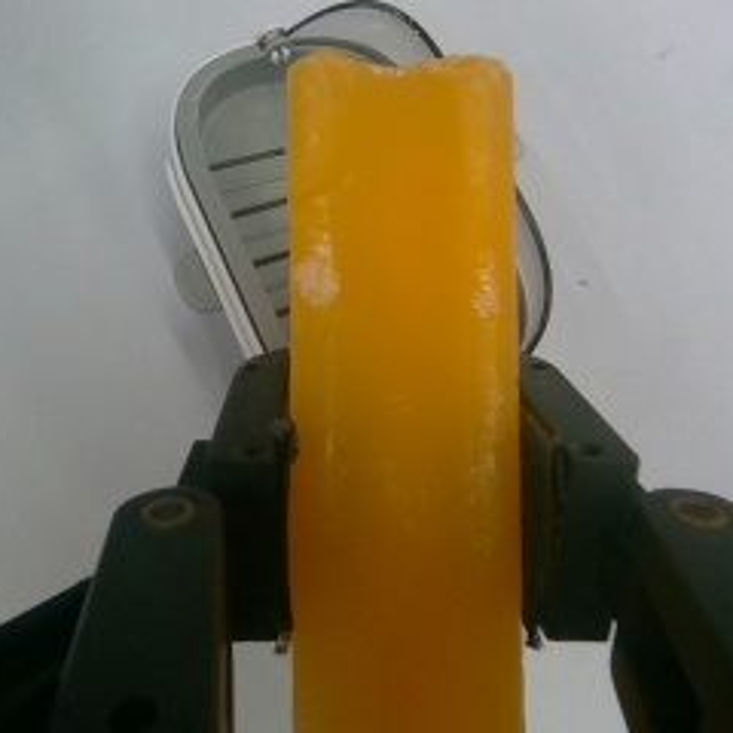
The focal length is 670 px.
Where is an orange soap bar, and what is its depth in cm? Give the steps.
Pixel: (401, 368)
Opposite edges: (288, 392), (517, 392)
Size in the image = 517 − 288 = 229 px
Physical size ≈ 2.9 cm
Distance = focal length × physical size ÷ size in the image = 670 × 2.9 ÷ 229 = 8.5 cm
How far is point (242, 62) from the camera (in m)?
0.190
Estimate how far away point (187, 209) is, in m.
0.182
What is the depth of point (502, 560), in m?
0.082
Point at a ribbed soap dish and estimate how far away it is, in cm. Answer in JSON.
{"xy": [245, 230], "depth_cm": 18.4}
